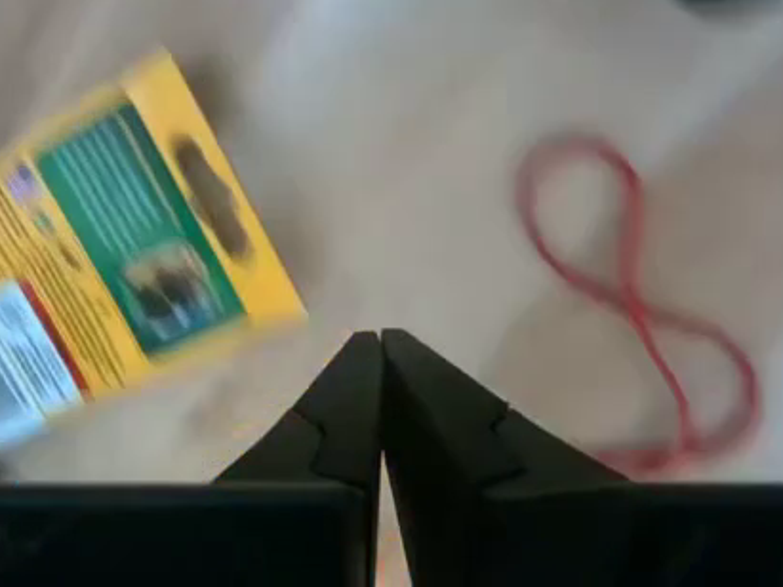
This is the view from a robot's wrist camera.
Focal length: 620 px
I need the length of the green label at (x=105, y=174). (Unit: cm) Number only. 5.9
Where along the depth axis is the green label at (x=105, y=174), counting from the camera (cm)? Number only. 15.4
